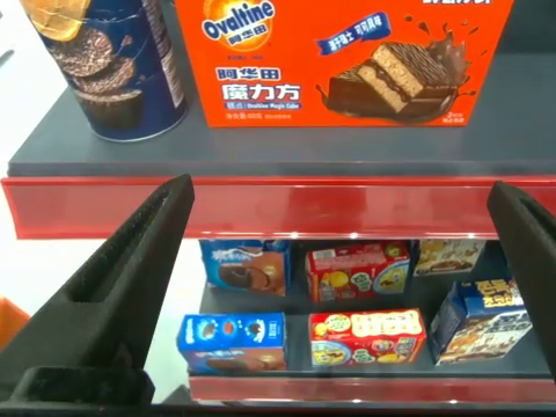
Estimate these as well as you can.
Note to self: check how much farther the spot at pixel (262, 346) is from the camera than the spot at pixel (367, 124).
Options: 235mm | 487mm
235mm
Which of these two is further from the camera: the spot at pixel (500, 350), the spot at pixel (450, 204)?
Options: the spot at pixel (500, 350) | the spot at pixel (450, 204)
the spot at pixel (500, 350)
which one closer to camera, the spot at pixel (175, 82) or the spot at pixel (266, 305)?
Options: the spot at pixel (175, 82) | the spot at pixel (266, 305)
the spot at pixel (175, 82)
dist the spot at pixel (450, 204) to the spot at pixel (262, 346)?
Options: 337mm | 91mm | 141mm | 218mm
337mm
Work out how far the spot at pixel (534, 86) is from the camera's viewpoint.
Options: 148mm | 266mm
266mm
